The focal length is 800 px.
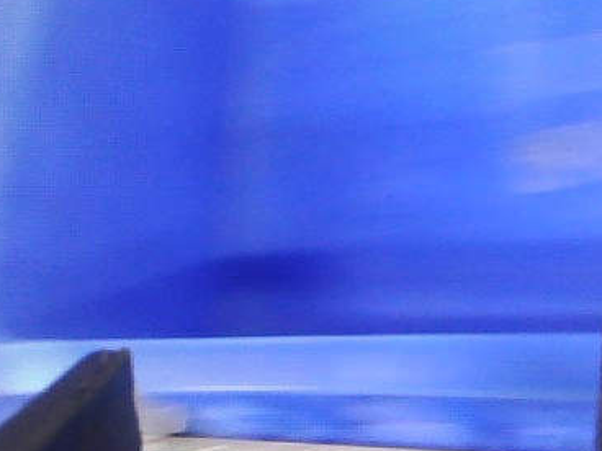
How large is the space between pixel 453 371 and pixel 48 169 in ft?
0.553

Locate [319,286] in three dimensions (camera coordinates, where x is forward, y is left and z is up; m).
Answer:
(0.398, -0.009, -0.030)

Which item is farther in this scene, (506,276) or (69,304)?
(506,276)

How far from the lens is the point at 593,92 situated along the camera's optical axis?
0.375 meters

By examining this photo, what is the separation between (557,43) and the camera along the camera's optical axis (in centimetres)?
38.9

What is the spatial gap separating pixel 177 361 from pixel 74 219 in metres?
0.085

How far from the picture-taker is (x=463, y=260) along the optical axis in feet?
1.237

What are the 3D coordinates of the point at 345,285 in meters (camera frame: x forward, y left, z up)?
(0.394, -0.022, -0.029)

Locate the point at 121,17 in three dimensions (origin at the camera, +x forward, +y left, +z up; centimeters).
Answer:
(35.4, 7.8, 9.1)

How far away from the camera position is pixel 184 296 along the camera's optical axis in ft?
1.270

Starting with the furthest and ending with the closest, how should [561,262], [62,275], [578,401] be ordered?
[561,262], [62,275], [578,401]

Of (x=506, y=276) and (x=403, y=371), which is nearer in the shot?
(x=403, y=371)

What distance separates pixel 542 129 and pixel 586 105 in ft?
0.078

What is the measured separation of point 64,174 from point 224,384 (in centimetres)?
11.2

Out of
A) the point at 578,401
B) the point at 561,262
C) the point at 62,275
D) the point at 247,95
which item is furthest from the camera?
the point at 247,95

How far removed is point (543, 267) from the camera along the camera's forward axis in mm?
363

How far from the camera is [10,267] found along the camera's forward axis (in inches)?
11.25

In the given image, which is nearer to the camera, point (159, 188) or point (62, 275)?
point (62, 275)

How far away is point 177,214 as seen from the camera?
1.266ft

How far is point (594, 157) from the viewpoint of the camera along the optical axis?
368mm

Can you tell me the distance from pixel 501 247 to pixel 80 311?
0.188 meters

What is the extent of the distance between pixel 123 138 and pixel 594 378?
0.720 feet

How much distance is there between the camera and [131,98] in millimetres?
356
